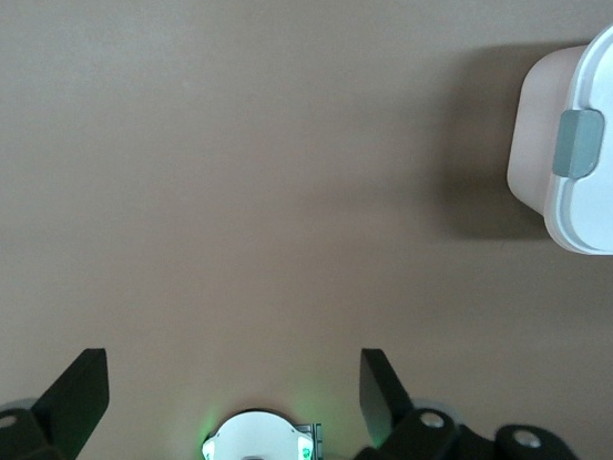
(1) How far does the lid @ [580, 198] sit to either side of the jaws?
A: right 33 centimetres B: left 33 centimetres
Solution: A
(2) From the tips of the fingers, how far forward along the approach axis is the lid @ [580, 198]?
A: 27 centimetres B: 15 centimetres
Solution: A
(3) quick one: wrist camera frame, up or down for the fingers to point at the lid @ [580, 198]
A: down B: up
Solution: B
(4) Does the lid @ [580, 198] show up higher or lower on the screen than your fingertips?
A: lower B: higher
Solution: B
